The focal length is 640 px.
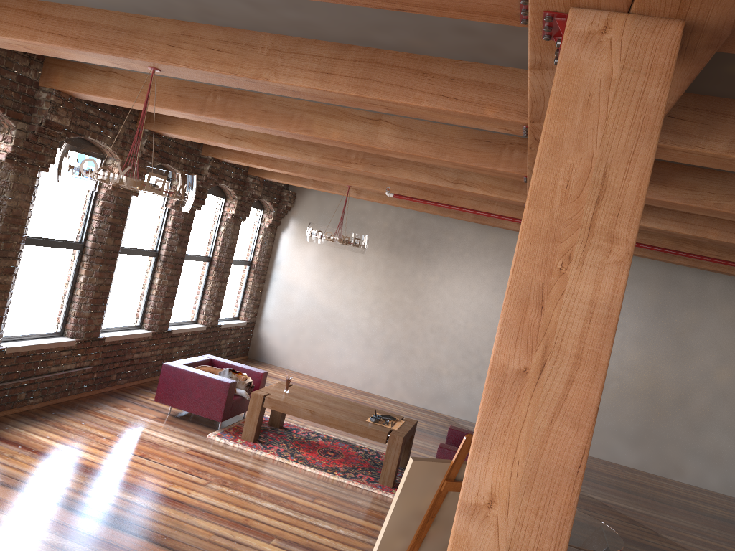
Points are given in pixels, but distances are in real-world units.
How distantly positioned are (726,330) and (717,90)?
320 inches

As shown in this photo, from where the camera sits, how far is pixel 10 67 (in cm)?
535

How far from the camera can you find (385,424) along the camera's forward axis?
693 cm

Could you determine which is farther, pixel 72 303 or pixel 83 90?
pixel 72 303

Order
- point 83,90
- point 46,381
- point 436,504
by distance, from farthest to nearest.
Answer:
1. point 46,381
2. point 83,90
3. point 436,504

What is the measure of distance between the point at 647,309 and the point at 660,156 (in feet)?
24.7

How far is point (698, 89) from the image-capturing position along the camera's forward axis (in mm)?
2927

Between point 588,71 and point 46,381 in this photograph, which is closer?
point 588,71

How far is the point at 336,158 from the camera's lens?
6494mm

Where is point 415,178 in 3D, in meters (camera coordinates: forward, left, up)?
(6.28, -0.48, 0.67)

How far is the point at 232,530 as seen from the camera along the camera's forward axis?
4.91 metres

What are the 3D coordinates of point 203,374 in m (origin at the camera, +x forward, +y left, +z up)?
(7.13, 1.84, -1.44)

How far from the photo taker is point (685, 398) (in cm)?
980

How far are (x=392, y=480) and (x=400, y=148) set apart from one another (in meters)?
3.61

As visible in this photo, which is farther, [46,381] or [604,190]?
[46,381]

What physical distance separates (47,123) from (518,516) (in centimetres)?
549

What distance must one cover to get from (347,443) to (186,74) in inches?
207

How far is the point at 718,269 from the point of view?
8.23 m

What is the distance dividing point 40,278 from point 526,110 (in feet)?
17.7

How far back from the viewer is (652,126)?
164 cm

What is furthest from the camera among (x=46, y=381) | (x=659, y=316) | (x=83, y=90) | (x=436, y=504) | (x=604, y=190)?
(x=659, y=316)

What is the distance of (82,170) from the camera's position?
3.48m

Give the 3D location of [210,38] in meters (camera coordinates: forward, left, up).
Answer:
(3.63, 0.90, 1.19)
